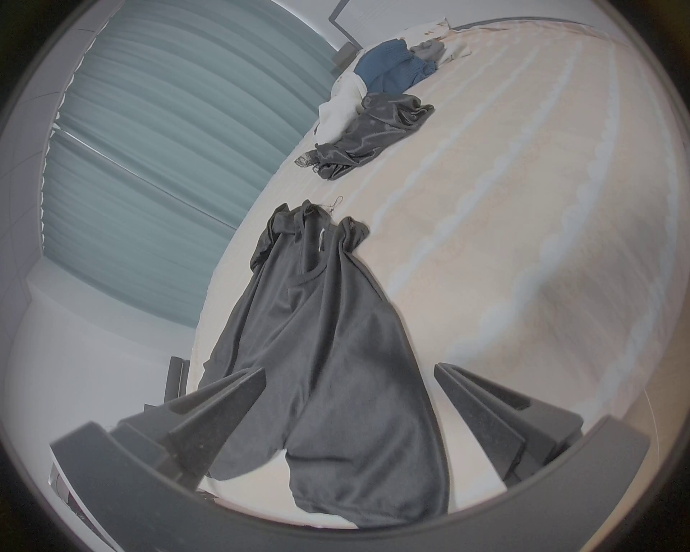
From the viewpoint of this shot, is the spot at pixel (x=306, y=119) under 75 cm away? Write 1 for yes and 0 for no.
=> 0
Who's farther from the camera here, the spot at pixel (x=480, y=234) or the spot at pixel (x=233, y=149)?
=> The spot at pixel (x=233, y=149)
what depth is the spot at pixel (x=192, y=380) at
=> 60.9 cm
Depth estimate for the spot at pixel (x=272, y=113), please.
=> 105.5 cm
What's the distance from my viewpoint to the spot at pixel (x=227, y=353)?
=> 35.8 cm
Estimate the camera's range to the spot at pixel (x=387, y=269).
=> 16.1 cm
